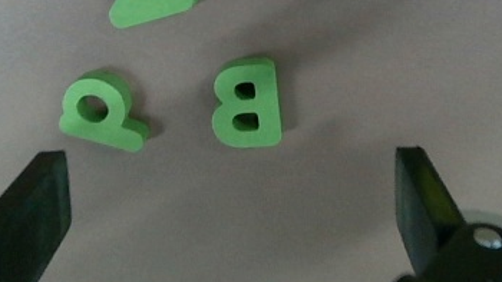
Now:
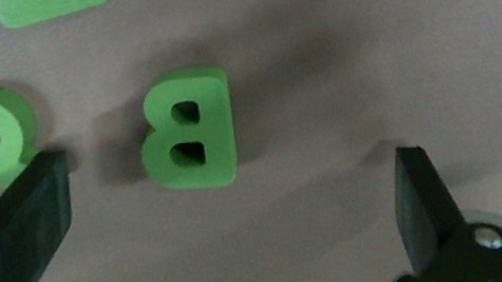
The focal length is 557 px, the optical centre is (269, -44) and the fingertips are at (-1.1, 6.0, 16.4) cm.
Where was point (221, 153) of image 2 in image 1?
[270, 121]
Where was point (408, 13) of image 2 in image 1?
[409, 19]
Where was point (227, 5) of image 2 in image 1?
[275, 11]
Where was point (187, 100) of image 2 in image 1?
[246, 82]
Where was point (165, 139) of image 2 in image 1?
[229, 110]
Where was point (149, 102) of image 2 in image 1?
[218, 82]
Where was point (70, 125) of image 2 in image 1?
[159, 99]
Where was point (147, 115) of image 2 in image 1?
[216, 92]
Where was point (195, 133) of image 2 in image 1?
[252, 106]
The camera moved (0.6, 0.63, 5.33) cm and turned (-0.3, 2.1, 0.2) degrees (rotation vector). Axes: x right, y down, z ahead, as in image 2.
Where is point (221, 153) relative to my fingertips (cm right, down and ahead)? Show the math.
In image 1: (270, 121)
Lens distortion: small
Corrected for the turn = (270, 121) rotated by (0.3, -2.1, -0.2) degrees = (250, 118)
Disparity in y = 118 - 153 = -35 px
Pixels from centre = 118 - (-44) = 162 px
Depth = (focal length · move down - pixels from centre · move ahead) / disparity = (557 · 0.63 - 162 · 5.33) / (-35) = (350.91 - 863.46) / (-35) = -512.55 / (-35) = 14.6 cm
Right of the camera = (x - centre x) · depth / focal length = (221 - 269) · 14.6 / 557 = -1.3 cm
Down from the camera = (y - centre y) · depth / focal length = (153 - (-44)) · 14.6 / 557 = 5.2 cm
Offset = (right, down, depth) - fingertips = (-1.3, 5.2, 14.6) - (-1.1, 6.0, 16.4) = (-0.2, -0.8, -1.8) cm
Between the fingers? yes
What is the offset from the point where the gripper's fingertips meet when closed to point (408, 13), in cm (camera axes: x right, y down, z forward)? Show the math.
In image 1: (409, 19)
Lens distortion: small
Corrected for the turn = (409, 19) rotated by (0.3, -2.1, -0.2) degrees = (388, 15)
Disparity in x = 388 - 408 = -20 px
Pixels from centre = 388 - 269 = 119 px
Depth = (focal length · move right - pixels from centre · move ahead) / disparity = (557 · 0.6 - 119 · 5.33) / (-20) = (334.2 - 634.27) / (-20) = -300.07 / (-20) = 15.0 cm
Right of the camera = (x - centre x) · depth / focal length = (408 - 269) · 15.0 / 557 = 3.7 cm
Down from the camera = (y - centre y) · depth / focal length = (13 - (-44)) · 15.0 / 557 = 1.5 cm
Offset = (right, down, depth) - fingertips = (3.7, 1.5, 15.0) - (-1.1, 6.0, 16.4) = (4.8, -4.5, -1.4) cm
Between the fingers? no
